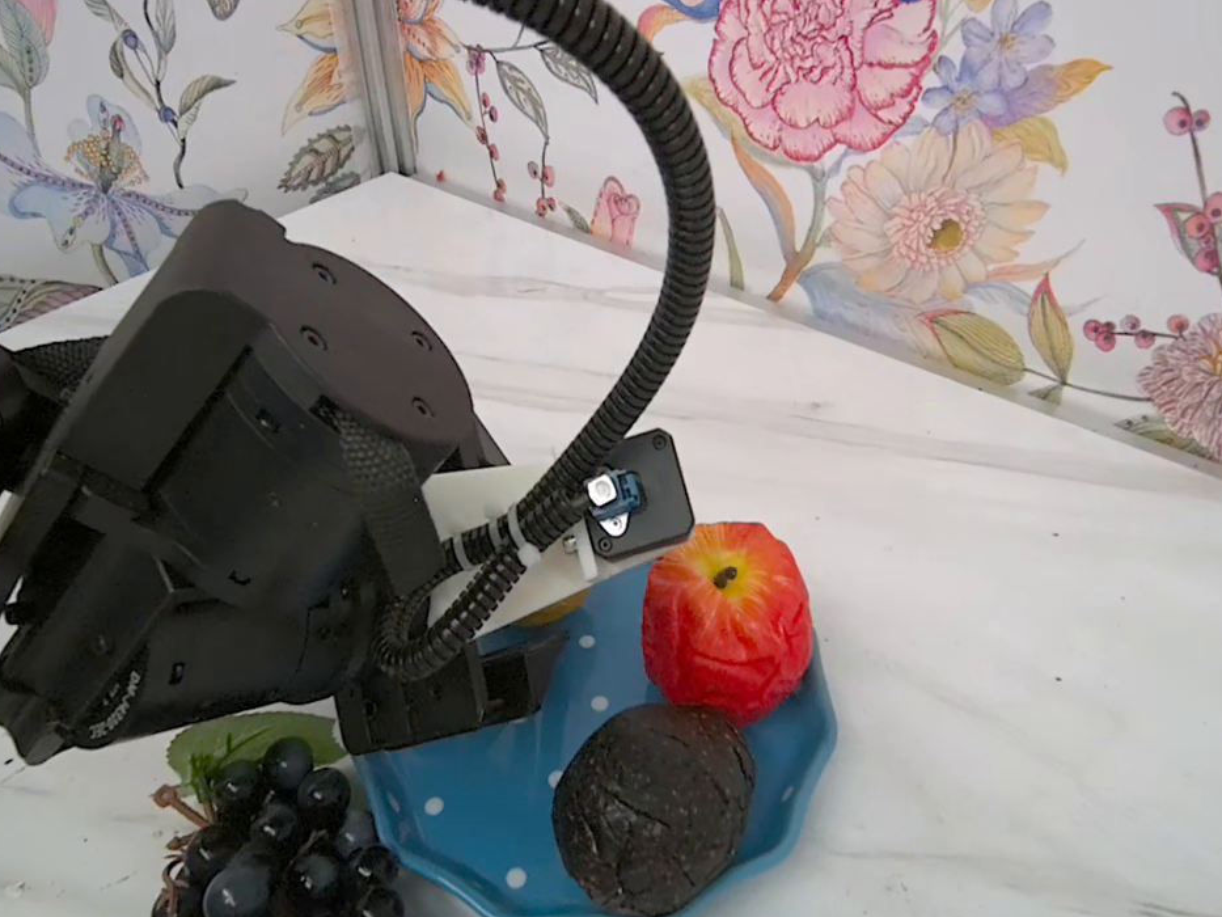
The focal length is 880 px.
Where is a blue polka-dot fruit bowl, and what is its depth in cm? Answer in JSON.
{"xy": [459, 798], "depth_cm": 34.3}
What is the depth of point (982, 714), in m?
0.373
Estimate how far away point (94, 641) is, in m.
0.194
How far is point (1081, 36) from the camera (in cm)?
46.4
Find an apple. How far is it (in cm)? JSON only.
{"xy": [730, 612], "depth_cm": 32.2}
